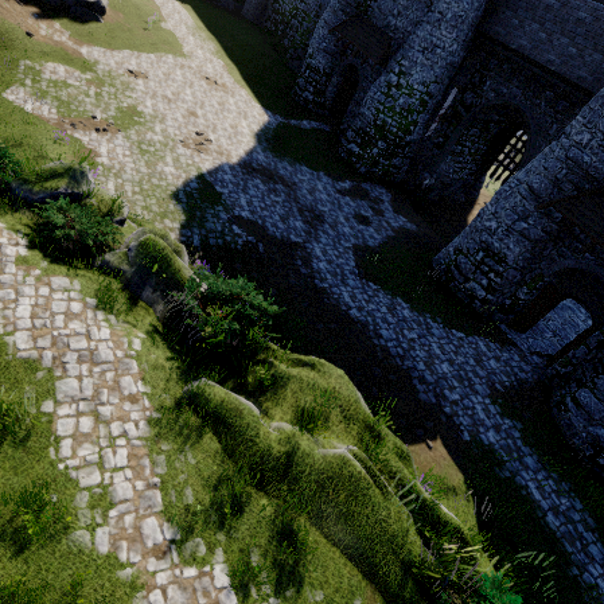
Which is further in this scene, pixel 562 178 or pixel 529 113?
pixel 529 113

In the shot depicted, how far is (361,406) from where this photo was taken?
974 centimetres

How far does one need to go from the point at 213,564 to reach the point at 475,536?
734 cm

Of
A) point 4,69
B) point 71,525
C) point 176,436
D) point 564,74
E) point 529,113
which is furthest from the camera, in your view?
point 529,113

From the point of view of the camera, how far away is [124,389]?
7960 mm

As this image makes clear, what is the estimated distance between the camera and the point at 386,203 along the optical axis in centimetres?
2564

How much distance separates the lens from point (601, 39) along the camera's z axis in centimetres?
1999

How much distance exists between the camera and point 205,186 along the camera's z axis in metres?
18.5

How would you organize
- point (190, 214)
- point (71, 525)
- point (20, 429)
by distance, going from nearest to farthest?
1. point (71, 525)
2. point (20, 429)
3. point (190, 214)

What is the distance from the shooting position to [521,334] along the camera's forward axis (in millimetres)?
20701

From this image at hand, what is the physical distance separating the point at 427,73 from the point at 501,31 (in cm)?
376

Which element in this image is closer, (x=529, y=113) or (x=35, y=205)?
(x=35, y=205)

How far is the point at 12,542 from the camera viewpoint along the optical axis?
5549 mm

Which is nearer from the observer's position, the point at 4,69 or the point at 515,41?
the point at 4,69

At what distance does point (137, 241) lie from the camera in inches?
421

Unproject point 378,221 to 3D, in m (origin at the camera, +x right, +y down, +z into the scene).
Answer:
(3.88, -4.19, 23.50)

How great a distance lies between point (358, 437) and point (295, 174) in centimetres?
1739

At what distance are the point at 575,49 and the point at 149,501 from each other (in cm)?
2463

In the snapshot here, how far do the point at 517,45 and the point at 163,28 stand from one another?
24364 millimetres

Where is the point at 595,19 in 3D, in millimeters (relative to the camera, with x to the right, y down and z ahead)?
(12140, -11811, 20201)

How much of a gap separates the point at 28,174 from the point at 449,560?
1336 centimetres

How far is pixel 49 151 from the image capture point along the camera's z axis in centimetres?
1525

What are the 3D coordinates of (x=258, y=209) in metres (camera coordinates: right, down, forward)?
(-1.99, -4.05, 19.06)
